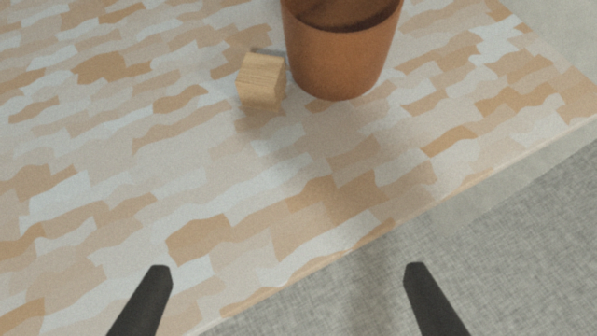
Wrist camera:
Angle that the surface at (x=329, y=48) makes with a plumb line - 0 degrees
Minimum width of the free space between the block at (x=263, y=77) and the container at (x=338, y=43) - 0.7 cm
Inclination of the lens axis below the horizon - 65 degrees
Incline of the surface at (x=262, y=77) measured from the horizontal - 0 degrees
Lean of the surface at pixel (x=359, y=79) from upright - 3 degrees
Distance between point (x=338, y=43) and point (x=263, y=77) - 10.0 cm
